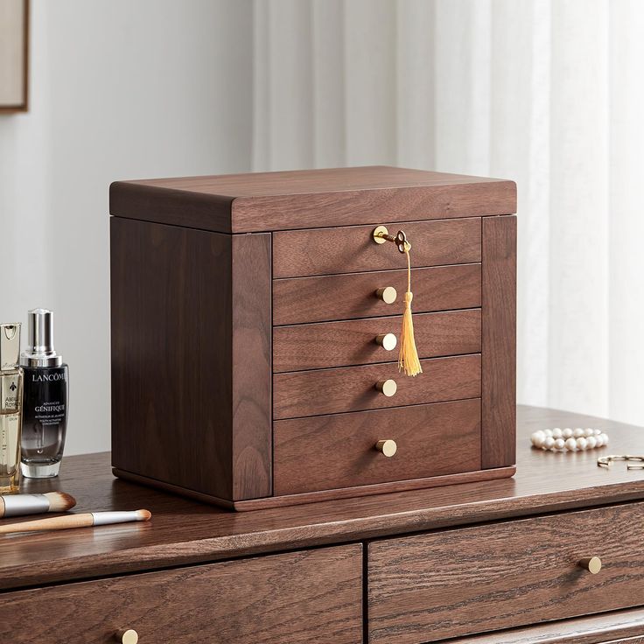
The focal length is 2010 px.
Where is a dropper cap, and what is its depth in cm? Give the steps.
Position in the image: (40, 340)
Opposite edges: (40, 309), (40, 366)
Apparent size = 366 - 309 = 57 px
Physical size: about 4.6 cm
Depth = focal length * physical size / apparent size = 2010 * 4.6 / 57 = 162.2 cm
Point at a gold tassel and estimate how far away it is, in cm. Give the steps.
Position in the image: (407, 330)
Opposite edges: (405, 242), (409, 374)
Apparent size = sqrt((409 - 405)^2 + (374 - 242)^2) = 132 px
Physical size: about 10.6 cm
Depth = focal length * physical size / apparent size = 2010 * 10.6 / 132 = 161.4 cm
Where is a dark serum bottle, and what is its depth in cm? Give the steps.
Position in the image: (43, 400)
Opposite edges: (43, 309), (43, 477)
Apparent size = 477 - 309 = 168 px
Physical size: about 13.7 cm
Depth = focal length * physical size / apparent size = 2010 * 13.7 / 168 = 163.9 cm
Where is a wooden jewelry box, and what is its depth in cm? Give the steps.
Position in the image: (310, 334)
Opposite edges: (114, 345), (513, 324)
Apparent size = sqrt((513 - 114)^2 + (345 - 324)^2) = 400 px
Physical size: about 32.4 cm
Depth = focal length * physical size / apparent size = 2010 * 32.4 / 400 = 162.8 cm
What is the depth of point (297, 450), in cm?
161.0
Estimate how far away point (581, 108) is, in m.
2.268
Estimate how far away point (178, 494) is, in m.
1.639
